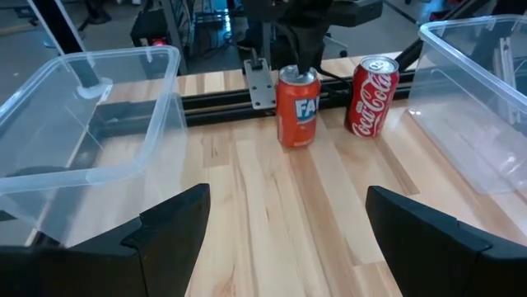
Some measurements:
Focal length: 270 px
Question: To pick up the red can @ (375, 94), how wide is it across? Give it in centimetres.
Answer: About 6.1 cm

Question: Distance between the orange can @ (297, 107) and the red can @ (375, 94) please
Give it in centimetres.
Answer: About 11.8 cm

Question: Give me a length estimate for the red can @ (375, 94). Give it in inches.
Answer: About 5.1 in

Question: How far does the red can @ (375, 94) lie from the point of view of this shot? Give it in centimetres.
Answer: About 39.4 cm

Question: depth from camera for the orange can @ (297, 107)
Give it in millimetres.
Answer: About 388 mm

